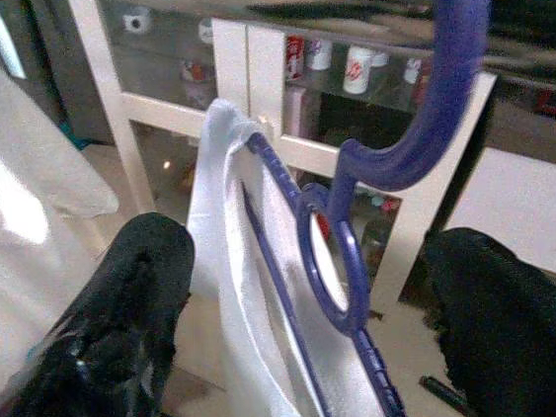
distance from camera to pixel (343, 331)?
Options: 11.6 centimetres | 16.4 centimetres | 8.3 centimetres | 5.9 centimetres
11.6 centimetres
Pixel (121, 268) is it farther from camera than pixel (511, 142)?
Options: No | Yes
No
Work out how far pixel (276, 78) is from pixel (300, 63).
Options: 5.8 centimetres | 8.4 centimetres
5.8 centimetres
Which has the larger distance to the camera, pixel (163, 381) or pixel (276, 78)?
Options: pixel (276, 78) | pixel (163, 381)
pixel (276, 78)
